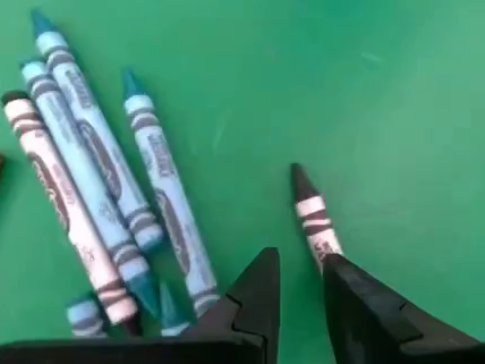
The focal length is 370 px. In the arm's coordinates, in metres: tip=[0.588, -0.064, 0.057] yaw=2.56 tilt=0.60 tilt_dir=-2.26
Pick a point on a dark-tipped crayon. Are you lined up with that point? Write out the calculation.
Dark-tipped crayon: at (312, 216)
Where the gripper would land if it went straight down: (303, 270)
Error right in the picture ≈ 0.002 m
Error up in the picture ≈ 0.017 m
Picture right, in the arm's axes = (cos(yaw), sin(yaw)) = (cos(2.56), sin(2.56)) = (-0.836, 0.549)
Picture up, in the arm's axes = (-sin(yaw), cos(yaw)) = (-0.549, -0.836)
Move = error right · picture right + error up · picture up = 0.002 · (-0.836, 0.549) + 0.017 · (-0.549, -0.836) = (-0.011, -0.013) m
Target = tip + move = (0.588, -0.064) + (-0.011, -0.013) = (0.577, -0.077) m
Distance to move = √((-0.011)² + (-0.013)²) = 0.017 m
Lined up (within 0.02 m)? 0.017 < 0.02, so yes
